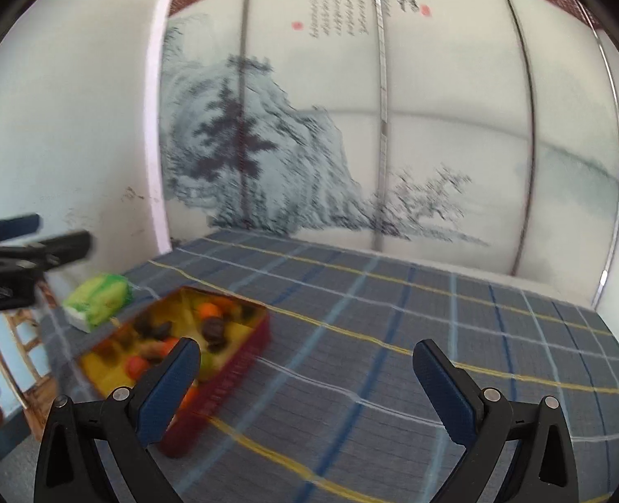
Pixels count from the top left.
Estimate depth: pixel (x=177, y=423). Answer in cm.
16.3 centimeters
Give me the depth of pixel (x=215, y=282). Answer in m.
0.509 meters
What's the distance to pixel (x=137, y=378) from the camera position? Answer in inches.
9.1 inches
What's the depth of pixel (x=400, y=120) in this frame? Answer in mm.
668 millimeters
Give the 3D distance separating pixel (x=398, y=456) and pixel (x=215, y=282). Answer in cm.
46.0 centimeters
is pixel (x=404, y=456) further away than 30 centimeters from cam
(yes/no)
No
